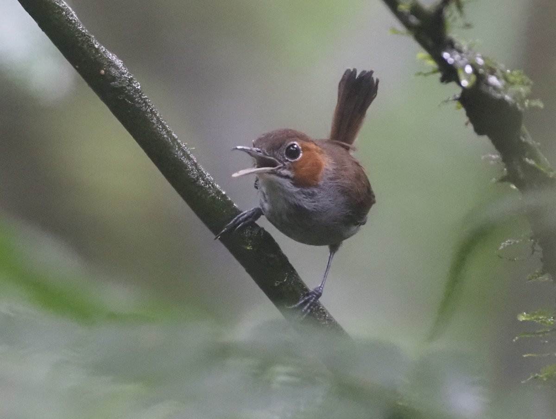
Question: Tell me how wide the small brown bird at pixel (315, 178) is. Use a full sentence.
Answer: The true width of the small brown bird at pixel (315, 178) is 0.058 m.

